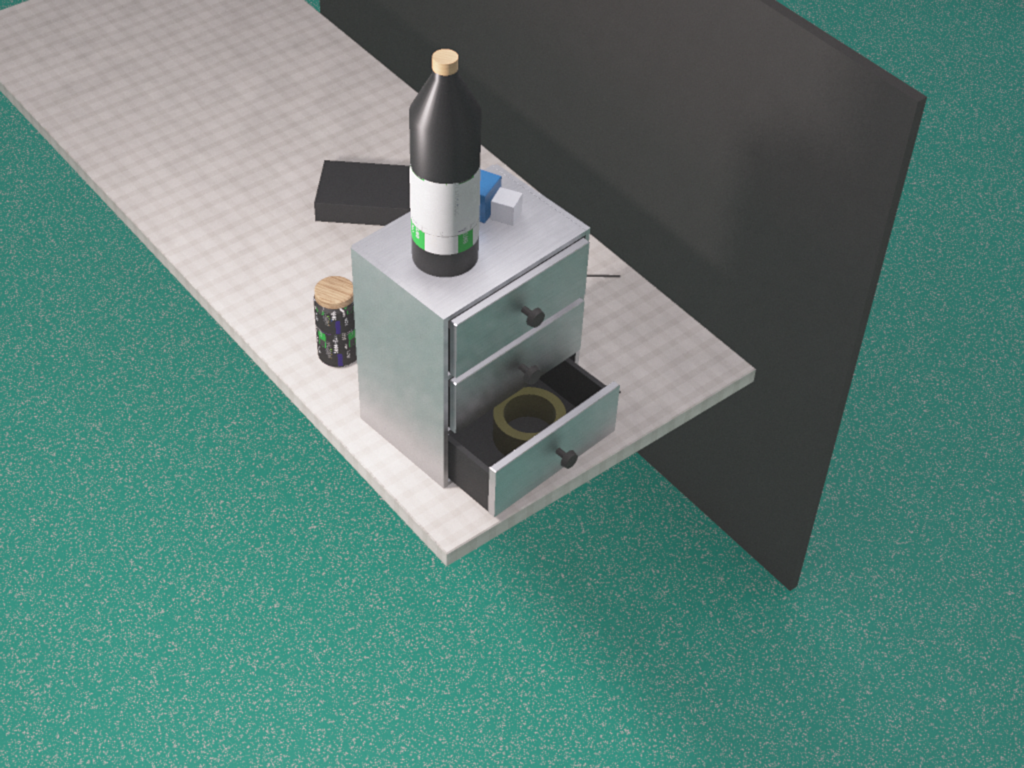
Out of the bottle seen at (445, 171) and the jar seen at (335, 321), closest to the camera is the bottle.
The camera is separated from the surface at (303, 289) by 2.53 meters.
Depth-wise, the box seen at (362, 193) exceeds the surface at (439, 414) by 0.49 meters.
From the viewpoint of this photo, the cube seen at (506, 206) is 2.12 meters away.
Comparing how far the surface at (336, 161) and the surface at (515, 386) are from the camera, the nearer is the surface at (515, 386).
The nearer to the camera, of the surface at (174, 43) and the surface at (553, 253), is the surface at (553, 253).
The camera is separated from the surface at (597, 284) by 2.56 meters.
